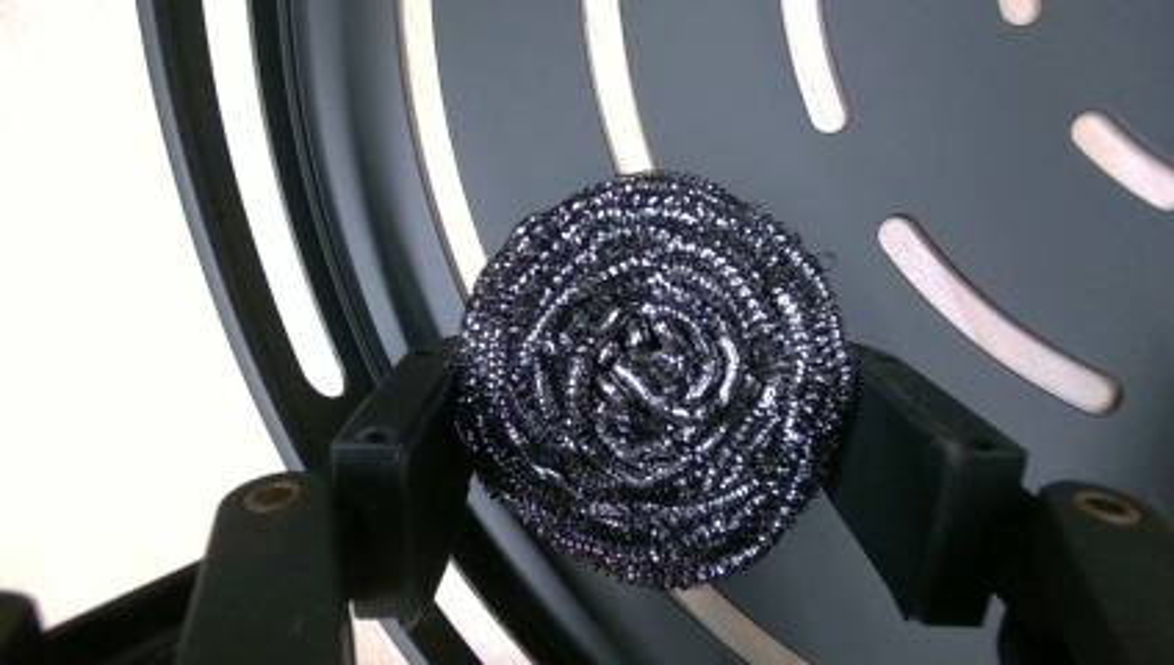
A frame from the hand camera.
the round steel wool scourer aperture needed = 0.05 m
